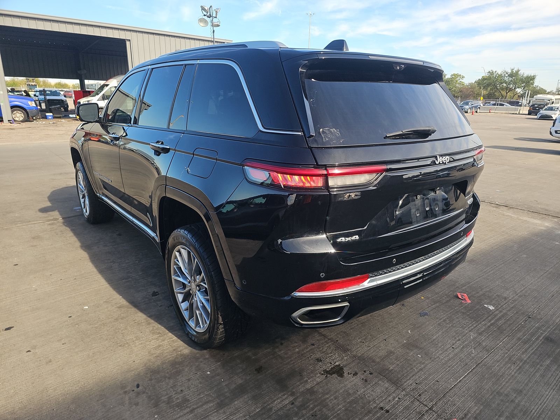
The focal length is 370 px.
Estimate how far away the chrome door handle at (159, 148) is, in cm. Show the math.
Opposite edges: (150, 142), (168, 152)
Actual span ≈ 12.3 cm
Span in pixels = √((168 - 150)² + (152 - 142)²) = 21 px
Depth = focal length × actual span / span in pixels = 370 × 12.3 / 21 = 216.7 cm
